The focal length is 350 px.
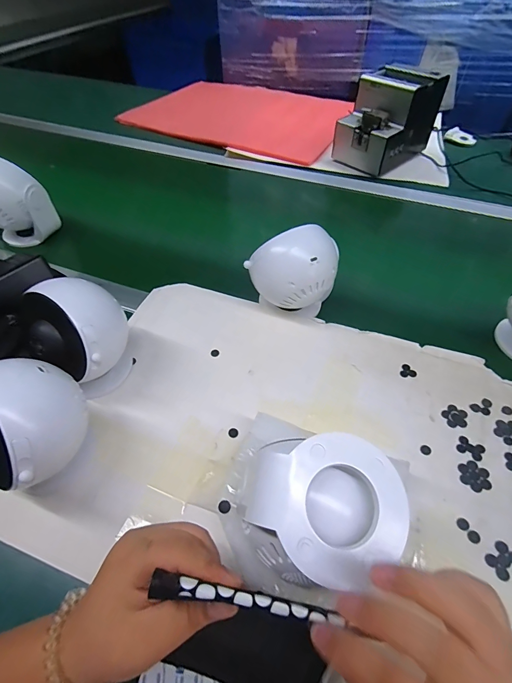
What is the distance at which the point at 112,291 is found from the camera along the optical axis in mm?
483

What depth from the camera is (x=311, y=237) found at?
0.386 meters

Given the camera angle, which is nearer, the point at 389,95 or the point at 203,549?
the point at 203,549

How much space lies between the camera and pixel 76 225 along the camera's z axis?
2.036ft

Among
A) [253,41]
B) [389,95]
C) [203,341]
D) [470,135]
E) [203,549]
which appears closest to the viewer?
[203,549]

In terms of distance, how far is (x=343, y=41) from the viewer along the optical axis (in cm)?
90.5

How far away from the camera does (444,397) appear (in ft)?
1.289

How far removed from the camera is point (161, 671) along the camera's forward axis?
0.813 feet

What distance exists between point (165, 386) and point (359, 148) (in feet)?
2.079

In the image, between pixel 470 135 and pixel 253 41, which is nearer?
pixel 470 135

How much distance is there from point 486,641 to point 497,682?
1.3 cm

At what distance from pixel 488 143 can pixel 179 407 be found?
0.946m

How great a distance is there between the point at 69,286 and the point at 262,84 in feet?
3.345

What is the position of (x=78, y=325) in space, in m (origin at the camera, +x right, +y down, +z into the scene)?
(-0.164, -0.015, 0.318)

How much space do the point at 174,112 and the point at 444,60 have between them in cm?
70.5

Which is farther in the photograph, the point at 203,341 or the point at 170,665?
the point at 203,341

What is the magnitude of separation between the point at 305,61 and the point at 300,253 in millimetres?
893

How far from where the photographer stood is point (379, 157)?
0.696m

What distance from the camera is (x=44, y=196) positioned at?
541mm

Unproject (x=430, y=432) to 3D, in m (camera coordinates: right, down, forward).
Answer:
(0.186, 0.097, 0.369)

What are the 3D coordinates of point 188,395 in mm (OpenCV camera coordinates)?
(-78, 62, 398)

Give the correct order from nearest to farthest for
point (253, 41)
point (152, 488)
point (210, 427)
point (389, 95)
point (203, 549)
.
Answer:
point (203, 549)
point (152, 488)
point (210, 427)
point (389, 95)
point (253, 41)

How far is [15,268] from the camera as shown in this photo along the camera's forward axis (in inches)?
17.34
